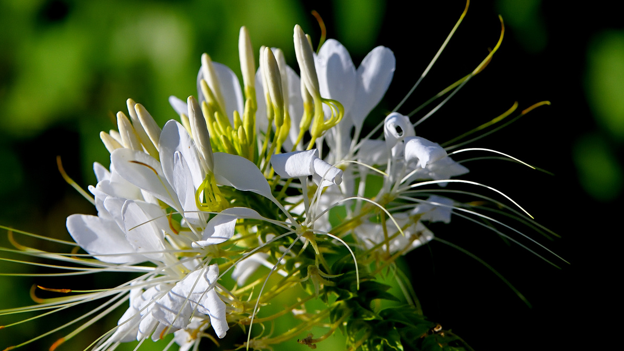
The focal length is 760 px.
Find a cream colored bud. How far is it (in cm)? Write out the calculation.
Pixel: (200, 134)
Opposite edges: (190, 97), (211, 171)
Apparent span = sqrt((211 - 190)**2 + (171 - 97)**2) = 77 px
True span ~ 1.8 cm
Distance from the camera = focal length * true span / apparent span = 760 * 1.8 / 77 = 17.8 cm
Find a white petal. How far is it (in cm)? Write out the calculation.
Pixel: (372, 81)
Opposite edges: (355, 122), (386, 47)
Apparent span = sqrt((386 - 355)**2 + (122 - 47)**2) = 81 px
True span ~ 2.3 cm
Distance from the camera = focal length * true span / apparent span = 760 * 2.3 / 81 = 21.6 cm
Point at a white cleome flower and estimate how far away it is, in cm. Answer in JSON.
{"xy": [250, 209], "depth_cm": 19.3}
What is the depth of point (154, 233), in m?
0.198
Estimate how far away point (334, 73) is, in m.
0.216
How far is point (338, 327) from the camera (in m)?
0.196
